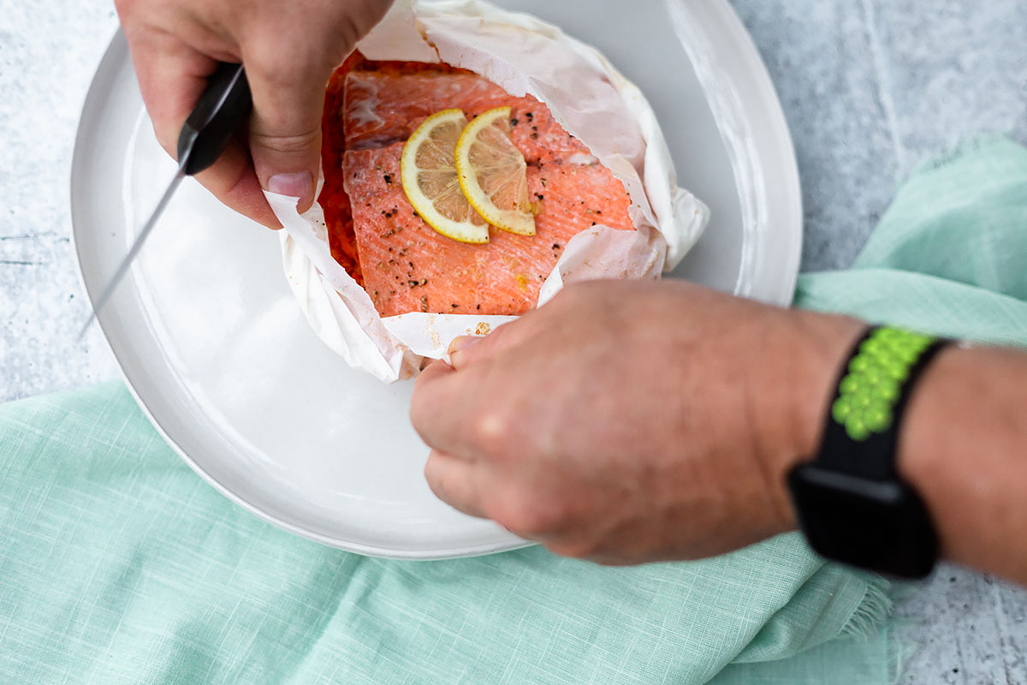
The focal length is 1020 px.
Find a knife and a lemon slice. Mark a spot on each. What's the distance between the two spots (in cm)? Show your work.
Knife: pixel (193, 153), depth ≈ 35.3 cm
Lemon slice: pixel (440, 179), depth ≈ 43.8 cm
Difference in the image plane ≈ 7.9 cm
Depth difference = 43.8 - 35.3 = 8.5 cm
Straight-line distance = √(difference in the image plane² + depth difference²) = √(7.9² + 8.5²) = 11.6 cm
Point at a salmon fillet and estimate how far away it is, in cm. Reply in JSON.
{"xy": [430, 253], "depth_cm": 44.1}
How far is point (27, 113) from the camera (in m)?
0.519
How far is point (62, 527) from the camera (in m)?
0.466
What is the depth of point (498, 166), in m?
0.440
